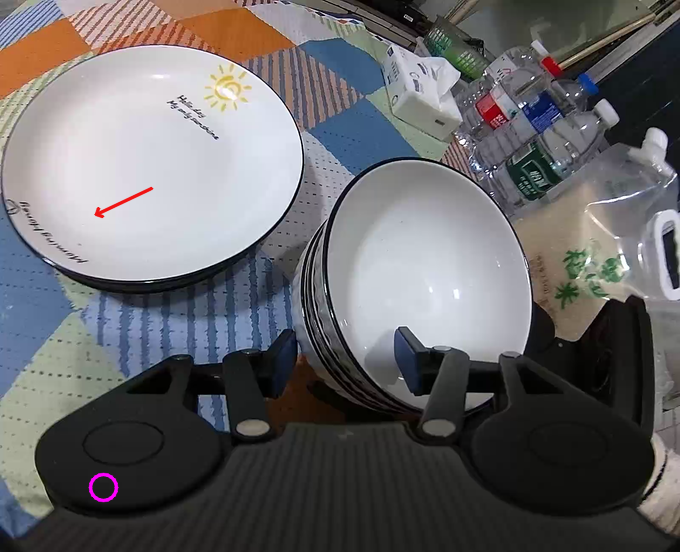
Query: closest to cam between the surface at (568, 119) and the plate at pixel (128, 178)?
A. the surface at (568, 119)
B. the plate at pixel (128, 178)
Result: B.
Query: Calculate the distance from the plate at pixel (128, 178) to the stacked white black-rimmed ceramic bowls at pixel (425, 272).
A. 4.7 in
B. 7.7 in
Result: B.
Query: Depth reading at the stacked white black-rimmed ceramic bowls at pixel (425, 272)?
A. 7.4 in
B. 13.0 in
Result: A.
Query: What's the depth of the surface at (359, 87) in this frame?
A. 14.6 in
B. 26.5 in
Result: A.
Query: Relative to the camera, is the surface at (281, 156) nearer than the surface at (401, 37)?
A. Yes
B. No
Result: A.
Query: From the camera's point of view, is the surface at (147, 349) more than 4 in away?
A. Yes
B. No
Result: A.
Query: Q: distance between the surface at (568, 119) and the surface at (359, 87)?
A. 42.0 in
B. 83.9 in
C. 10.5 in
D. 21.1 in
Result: C.
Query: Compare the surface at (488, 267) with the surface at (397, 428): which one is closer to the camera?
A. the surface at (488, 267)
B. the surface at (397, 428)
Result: B.
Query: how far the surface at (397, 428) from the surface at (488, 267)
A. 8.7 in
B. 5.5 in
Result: B.
